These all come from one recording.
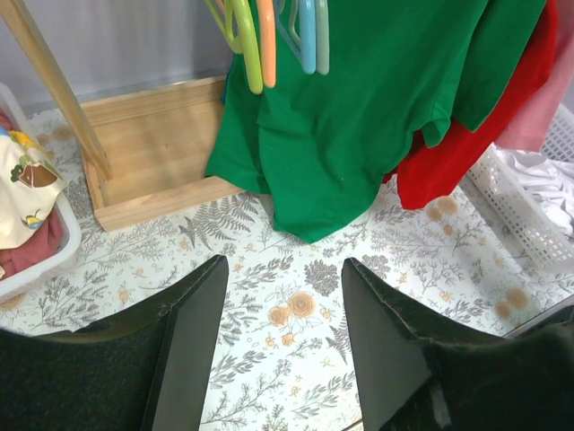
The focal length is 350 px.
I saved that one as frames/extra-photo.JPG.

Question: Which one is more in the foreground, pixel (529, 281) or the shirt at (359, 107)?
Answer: the shirt at (359, 107)

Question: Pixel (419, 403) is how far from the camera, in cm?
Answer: 6.6 centimeters

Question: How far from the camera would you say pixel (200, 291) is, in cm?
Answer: 10.8 centimeters

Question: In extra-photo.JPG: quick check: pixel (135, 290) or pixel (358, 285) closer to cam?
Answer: pixel (358, 285)

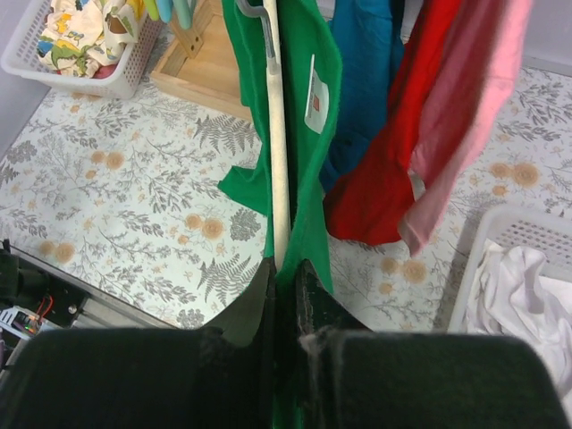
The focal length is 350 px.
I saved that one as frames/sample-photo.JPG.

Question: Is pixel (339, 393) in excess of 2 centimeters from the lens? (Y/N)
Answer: Y

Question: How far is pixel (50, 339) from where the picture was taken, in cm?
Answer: 3.4 centimeters

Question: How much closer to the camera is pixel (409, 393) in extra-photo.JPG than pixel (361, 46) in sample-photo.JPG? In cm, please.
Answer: 20.8 centimeters

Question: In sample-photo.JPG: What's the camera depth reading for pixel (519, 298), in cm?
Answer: 48.9 centimeters

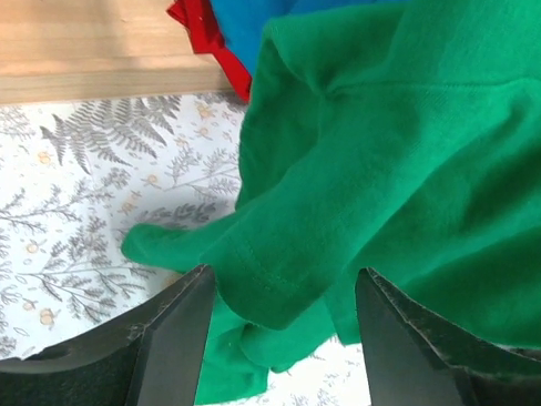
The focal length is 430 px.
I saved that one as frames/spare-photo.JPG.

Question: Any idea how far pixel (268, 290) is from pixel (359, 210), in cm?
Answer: 4.4 centimeters

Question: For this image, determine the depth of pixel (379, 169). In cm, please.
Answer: 13.2 centimeters

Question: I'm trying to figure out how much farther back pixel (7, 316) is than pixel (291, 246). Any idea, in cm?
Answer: 24.4 centimeters

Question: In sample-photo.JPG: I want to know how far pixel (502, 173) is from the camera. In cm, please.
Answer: 61.7 centimeters

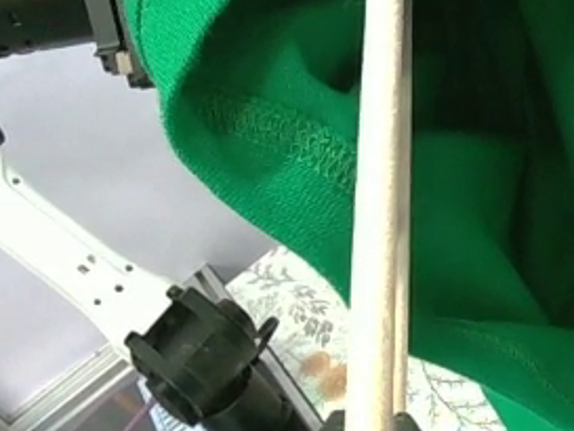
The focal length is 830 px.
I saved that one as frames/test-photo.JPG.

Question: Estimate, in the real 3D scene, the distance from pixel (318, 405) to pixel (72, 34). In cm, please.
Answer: 40.4 centimeters

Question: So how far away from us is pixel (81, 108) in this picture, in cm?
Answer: 86.5 centimeters

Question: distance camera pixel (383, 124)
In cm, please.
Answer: 12.8 centimeters

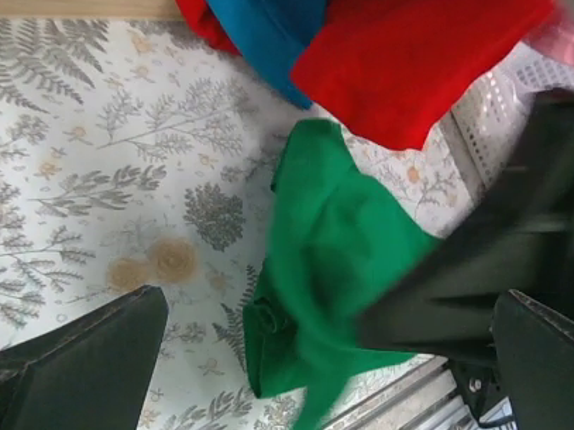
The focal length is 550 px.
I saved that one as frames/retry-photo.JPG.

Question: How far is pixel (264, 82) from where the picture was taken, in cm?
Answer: 57.9 centimeters

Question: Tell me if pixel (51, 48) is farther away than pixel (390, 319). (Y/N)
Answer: Y

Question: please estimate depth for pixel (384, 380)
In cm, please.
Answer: 53.7 centimeters

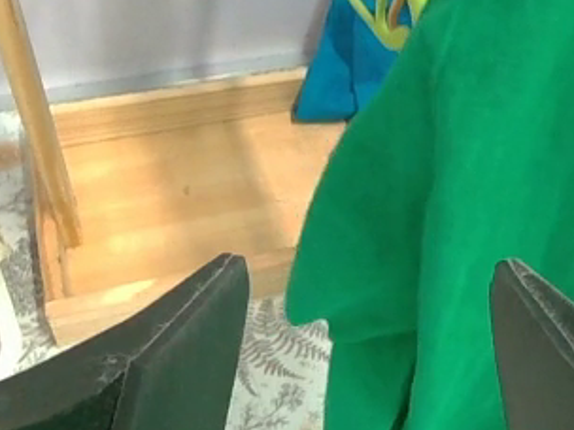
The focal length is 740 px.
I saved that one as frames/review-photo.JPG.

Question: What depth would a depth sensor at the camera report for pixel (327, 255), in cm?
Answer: 31.6 centimeters

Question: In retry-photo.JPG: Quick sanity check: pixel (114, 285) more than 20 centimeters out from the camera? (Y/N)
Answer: Y

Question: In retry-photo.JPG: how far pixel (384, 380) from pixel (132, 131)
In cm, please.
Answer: 33.2 centimeters

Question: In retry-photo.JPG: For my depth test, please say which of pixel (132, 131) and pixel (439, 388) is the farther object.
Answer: pixel (439, 388)

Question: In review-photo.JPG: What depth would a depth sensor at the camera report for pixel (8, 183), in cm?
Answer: 75.6 centimeters

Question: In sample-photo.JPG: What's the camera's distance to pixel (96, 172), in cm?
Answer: 71.0 centimeters

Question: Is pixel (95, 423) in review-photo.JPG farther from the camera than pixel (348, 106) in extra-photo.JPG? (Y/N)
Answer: N

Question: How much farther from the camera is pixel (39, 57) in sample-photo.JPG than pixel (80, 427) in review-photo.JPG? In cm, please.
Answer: 64.2 centimeters

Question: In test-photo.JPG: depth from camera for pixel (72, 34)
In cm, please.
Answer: 39.0 centimeters

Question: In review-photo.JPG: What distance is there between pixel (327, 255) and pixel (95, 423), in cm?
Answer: 24.2 centimeters

